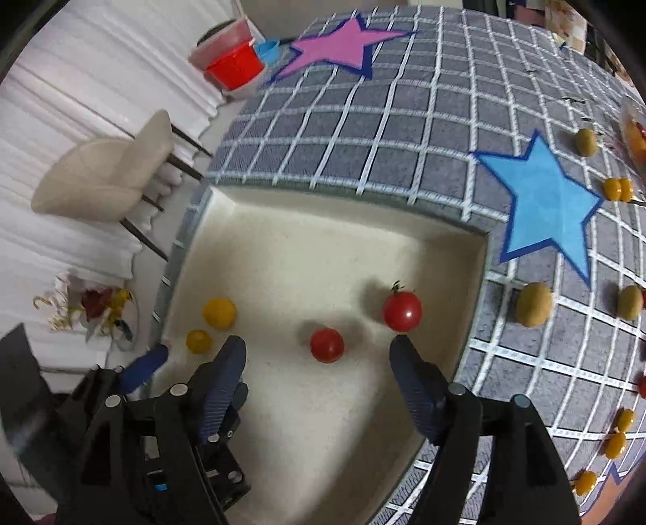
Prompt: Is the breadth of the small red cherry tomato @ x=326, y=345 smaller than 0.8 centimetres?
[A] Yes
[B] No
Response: [B] No

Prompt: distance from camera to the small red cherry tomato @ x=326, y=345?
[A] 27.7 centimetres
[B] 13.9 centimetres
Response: [B] 13.9 centimetres

